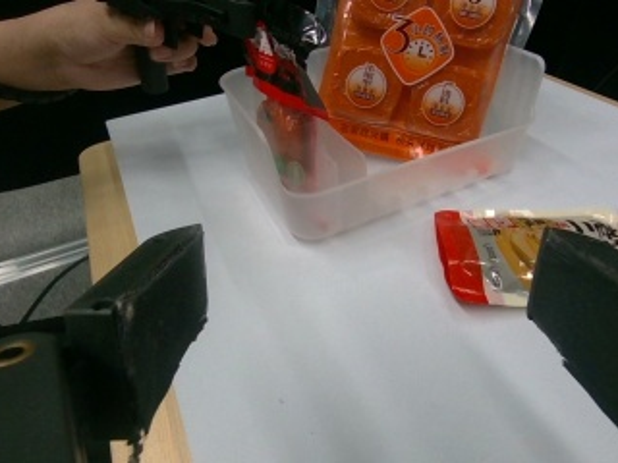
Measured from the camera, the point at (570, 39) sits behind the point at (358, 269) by 99 centimetres.
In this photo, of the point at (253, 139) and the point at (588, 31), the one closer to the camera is the point at (253, 139).
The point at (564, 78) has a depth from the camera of 136 centimetres.
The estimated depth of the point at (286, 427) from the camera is 22 centimetres.
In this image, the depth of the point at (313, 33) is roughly 25 centimetres.
